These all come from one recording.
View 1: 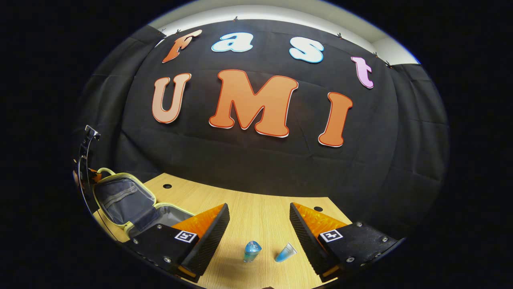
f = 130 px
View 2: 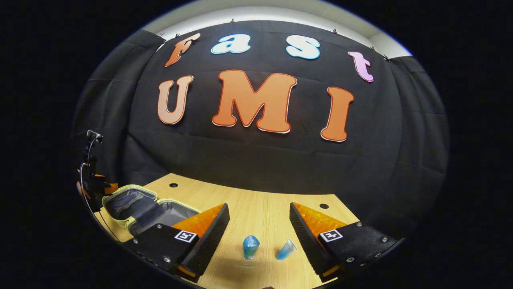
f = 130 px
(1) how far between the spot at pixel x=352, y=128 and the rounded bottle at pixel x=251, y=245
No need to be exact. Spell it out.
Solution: sixty-nine centimetres
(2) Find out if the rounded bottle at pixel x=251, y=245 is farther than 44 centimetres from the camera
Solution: no
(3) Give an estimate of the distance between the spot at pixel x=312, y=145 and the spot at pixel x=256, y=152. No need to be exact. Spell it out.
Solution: twenty-seven centimetres
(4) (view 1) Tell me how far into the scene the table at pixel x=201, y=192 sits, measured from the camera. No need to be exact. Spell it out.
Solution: fifty-nine centimetres
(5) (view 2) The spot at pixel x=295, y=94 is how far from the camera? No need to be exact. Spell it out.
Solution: fifty-two centimetres
